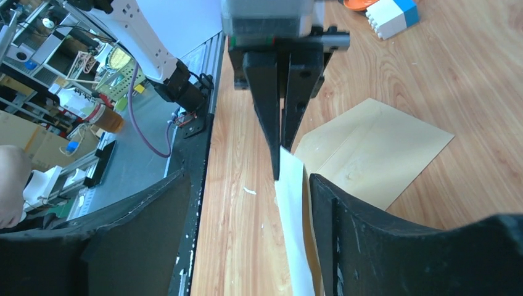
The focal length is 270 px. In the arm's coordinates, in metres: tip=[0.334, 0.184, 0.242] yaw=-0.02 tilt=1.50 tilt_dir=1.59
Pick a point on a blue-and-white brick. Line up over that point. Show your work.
Blue-and-white brick: at (393, 15)
Going straight down, the gripper lands at: (355, 258)
Gap right in the image ≈ 0.140 m
Gap up in the image ≈ 0.346 m
Image right, in the arm's axes = (cos(yaw), sin(yaw)) = (cos(-0.02), sin(-0.02)) = (1.000, -0.020)
Image up, in the arm's axes = (-sin(yaw), cos(yaw)) = (0.020, 1.000)
Move = gap right × image right + gap up × image up = 0.140 × (1.000, -0.020) + 0.346 × (0.020, 1.000) = (0.147, 0.343) m
New position = tip + move = (0.334, 0.184) + (0.147, 0.343) = (0.481, 0.527) m
Length of the move = √(0.147² + 0.343²) = 0.373 m
Lined up already (within 0.02 m)? 0.373 ≥ 0.02, so no
